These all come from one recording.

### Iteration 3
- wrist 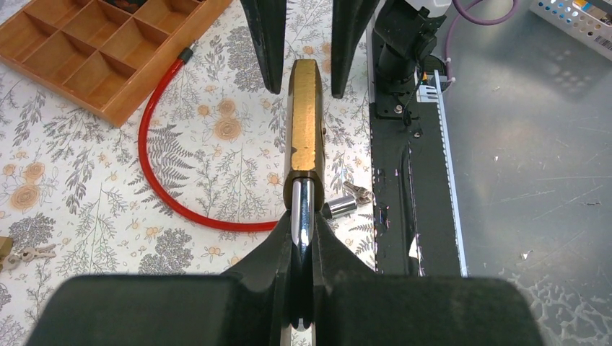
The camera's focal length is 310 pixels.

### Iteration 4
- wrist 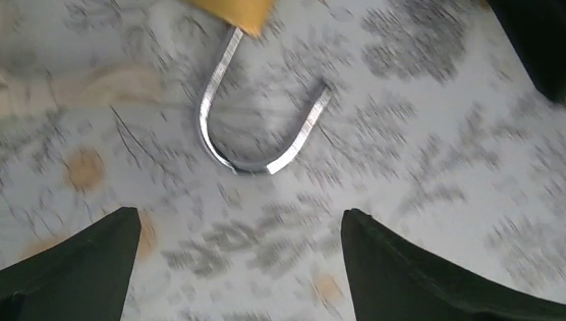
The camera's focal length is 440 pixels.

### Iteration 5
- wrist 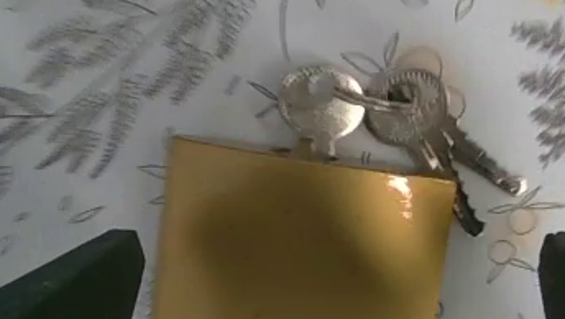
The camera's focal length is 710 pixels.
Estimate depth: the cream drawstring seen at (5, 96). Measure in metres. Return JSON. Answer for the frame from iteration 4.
{"estimate_m": 0.183}
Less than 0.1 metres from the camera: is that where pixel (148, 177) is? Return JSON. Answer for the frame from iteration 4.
{"estimate": false}
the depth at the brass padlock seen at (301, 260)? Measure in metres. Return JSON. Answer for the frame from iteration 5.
{"estimate_m": 0.172}
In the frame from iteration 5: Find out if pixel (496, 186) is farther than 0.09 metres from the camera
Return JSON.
{"estimate": true}
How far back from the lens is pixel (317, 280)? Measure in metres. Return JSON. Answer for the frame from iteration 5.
{"estimate_m": 0.171}
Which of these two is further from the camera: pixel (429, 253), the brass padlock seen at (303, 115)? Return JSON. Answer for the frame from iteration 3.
{"estimate": "pixel (429, 253)"}
